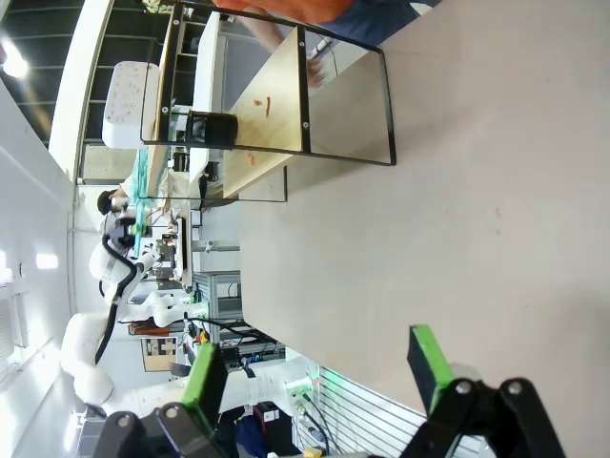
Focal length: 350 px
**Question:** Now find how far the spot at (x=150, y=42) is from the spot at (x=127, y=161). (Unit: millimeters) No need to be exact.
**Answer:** I get 2274 mm.

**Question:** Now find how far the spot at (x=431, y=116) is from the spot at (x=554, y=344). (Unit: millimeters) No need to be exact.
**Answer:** I get 331 mm.

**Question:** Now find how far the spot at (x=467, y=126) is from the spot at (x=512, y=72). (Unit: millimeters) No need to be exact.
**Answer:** I get 92 mm.

